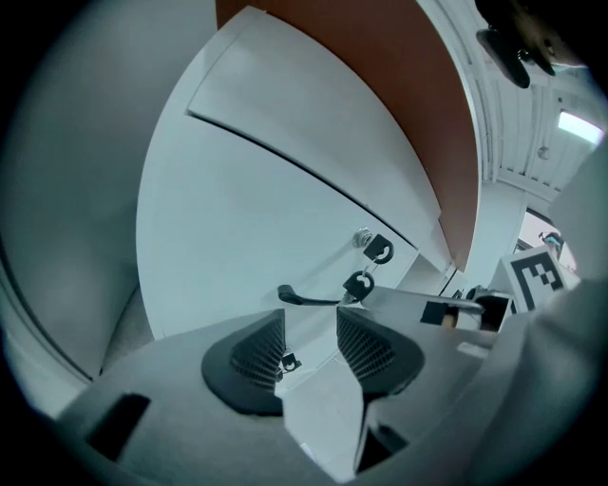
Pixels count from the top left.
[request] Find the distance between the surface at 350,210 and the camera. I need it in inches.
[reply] Approximately 3.9 inches.
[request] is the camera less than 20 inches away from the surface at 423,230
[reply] yes
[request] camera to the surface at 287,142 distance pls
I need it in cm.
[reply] About 6.2 centimeters from the camera.
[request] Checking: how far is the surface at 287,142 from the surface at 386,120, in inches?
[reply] ~3.0 inches
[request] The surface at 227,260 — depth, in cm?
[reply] 7.5 centimeters, roughly.
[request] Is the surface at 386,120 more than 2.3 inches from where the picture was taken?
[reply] yes
